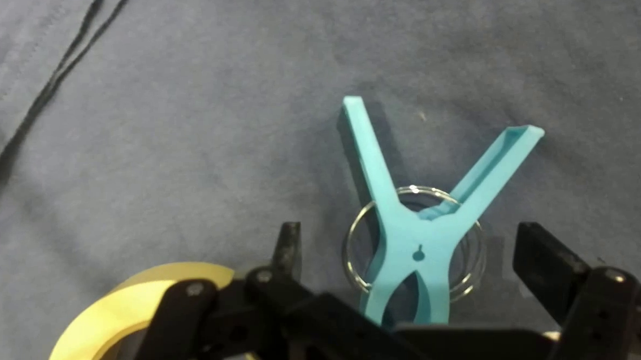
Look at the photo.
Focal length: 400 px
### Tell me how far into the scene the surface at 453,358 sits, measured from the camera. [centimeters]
About 8.4 centimeters.

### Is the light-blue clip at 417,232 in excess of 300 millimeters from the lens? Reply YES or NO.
NO.

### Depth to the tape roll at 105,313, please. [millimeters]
About 167 millimeters.

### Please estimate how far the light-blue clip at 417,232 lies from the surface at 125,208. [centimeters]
About 13.1 centimeters.

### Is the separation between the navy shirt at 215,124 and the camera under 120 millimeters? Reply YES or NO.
NO.

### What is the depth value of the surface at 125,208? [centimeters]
About 18.4 centimeters.

